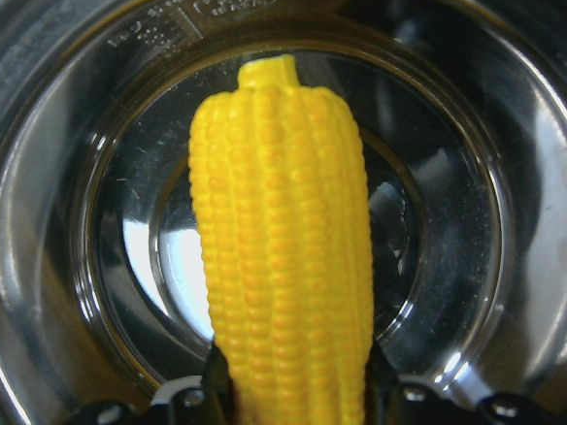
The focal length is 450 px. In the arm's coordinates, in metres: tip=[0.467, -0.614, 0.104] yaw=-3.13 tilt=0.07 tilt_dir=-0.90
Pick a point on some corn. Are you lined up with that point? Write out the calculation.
Corn: at (281, 249)
Going straight down, the gripper lands at: (291, 355)
Gap right in the image ≈ -0.002 m
Gap up in the image ≈ 0.044 m
Image right, in the arm's axes = (cos(yaw), sin(yaw)) = (cos(-3.13), sin(-3.13)) = (-1.000, -0.012)
Image up, in the arm's axes = (-sin(yaw), cos(yaw)) = (0.012, -1.000)
Move = gap right × image right + gap up × image up = -0.002 × (-1.000, -0.012) + 0.044 × (0.012, -1.000) = (0.003, -0.044) m
Target = tip + move = (0.467, -0.614) + (0.003, -0.044) = (0.470, -0.658) m
Distance to move = √(0.003² + (-0.044)²) = 0.044 m
Lined up (within 0.02 m)? 0.044 ≥ 0.02, so no
